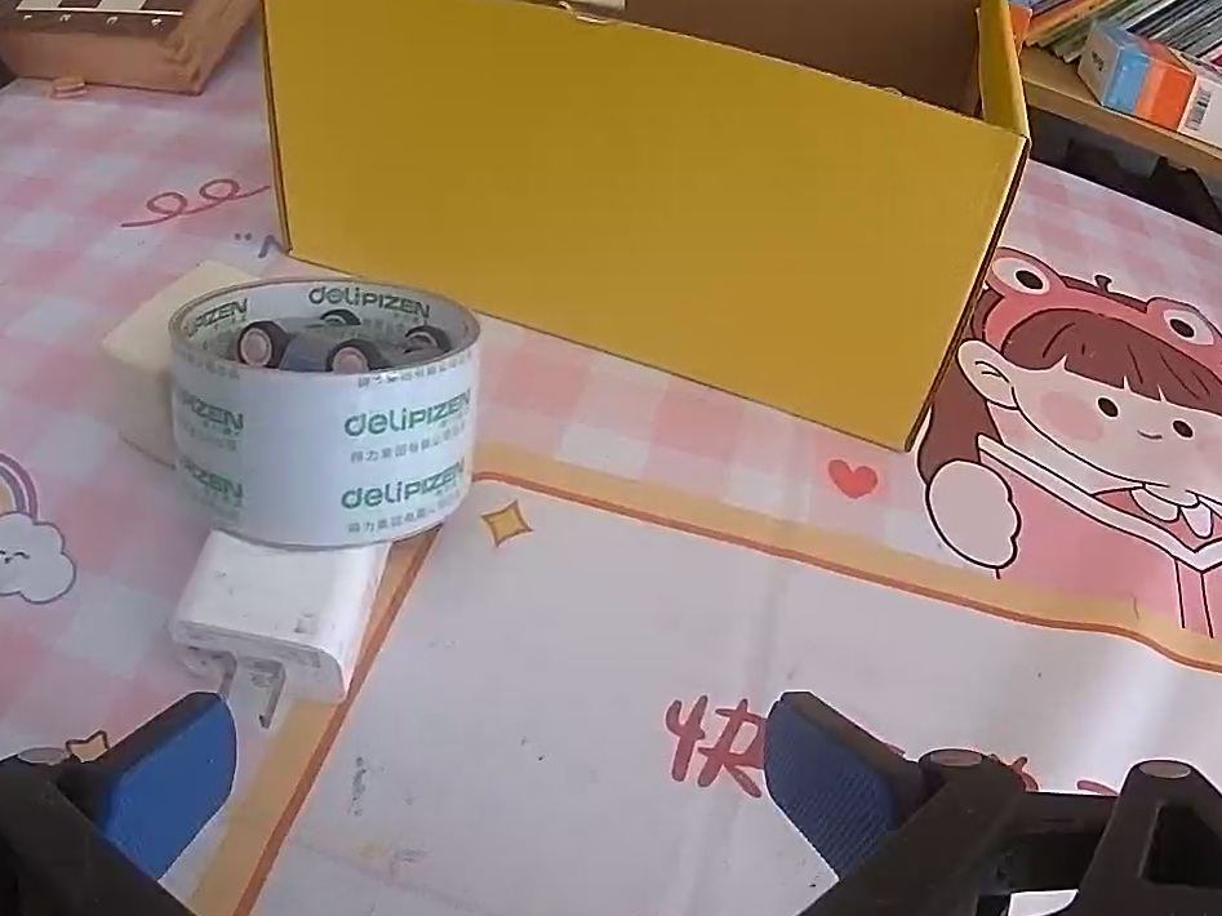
Question: If the photo were rotated a quarter turn clockwise, would the tape roll end up nearer the bottom or top?
Answer: Top.

Question: When carrying the yellow box at <752, 186> past obstacles, does the arm need more clearance than with the tape roll?
Answer: Yes.

Question: Which half of the frame is the worse place to drop a tool that must not touch the tape roll, right or left?
Answer: Left.

Question: With only a small cloth at hand, which would be easier to cover completely, the tape roll or the yellow box at <752, 186>?
Answer: The tape roll.

